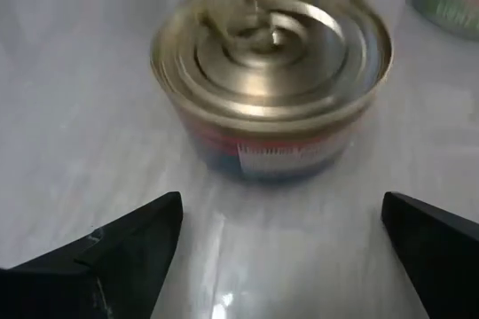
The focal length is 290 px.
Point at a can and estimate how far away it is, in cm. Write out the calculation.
Location: (270, 103)
Endpoints: (165, 90), (375, 90)
Size in the image = 375 - 165 = 210 px
True size ≈ 6.8 cm
Distance = focal length * true size / size in the image = 290 * 6.8 / 210 = 9.4 cm
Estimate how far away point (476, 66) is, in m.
0.17
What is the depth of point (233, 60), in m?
0.10
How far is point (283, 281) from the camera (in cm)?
10.7
